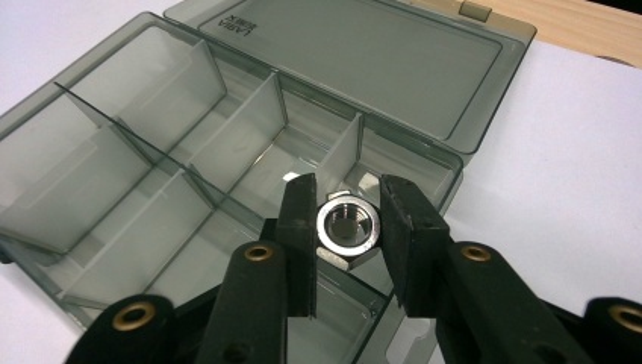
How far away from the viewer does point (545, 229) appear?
0.159 meters

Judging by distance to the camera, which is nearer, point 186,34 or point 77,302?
point 77,302

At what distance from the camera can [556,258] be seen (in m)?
0.152

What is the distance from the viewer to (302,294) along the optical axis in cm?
7.1

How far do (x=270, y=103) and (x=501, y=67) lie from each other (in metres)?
0.145

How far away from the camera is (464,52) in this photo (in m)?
0.212

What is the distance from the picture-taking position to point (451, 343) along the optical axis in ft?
0.214

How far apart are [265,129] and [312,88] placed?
0.037 meters

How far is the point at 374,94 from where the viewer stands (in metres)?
0.200

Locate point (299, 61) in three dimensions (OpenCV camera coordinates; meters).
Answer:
(-0.014, -0.079, 0.216)

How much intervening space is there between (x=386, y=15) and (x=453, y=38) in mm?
50

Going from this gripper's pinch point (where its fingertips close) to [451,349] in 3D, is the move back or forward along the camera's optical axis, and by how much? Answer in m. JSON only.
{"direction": "back", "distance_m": 0.048}

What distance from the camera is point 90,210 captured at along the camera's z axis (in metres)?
0.165

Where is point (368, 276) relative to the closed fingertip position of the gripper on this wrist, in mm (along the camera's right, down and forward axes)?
(13, 37, 40)

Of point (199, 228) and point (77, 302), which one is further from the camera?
point (199, 228)

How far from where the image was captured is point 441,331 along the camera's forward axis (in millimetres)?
71

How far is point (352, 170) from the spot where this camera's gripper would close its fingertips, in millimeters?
68

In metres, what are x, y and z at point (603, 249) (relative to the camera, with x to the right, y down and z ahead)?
(0.133, 0.032, 0.153)

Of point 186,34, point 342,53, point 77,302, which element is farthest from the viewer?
point 342,53

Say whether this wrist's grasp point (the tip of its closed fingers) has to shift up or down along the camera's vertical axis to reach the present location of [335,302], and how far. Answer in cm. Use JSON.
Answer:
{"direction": "down", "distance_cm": 4.8}

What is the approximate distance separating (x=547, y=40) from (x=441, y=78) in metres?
0.118

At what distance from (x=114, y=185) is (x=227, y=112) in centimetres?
7.5

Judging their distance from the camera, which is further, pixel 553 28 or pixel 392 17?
pixel 553 28

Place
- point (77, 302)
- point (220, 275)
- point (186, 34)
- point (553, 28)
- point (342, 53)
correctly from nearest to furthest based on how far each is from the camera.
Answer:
point (77, 302)
point (220, 275)
point (186, 34)
point (342, 53)
point (553, 28)

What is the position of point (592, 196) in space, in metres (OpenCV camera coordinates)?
(0.138, 0.008, 0.165)

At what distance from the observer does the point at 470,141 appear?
0.581 feet

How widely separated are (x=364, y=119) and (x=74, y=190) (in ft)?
0.455
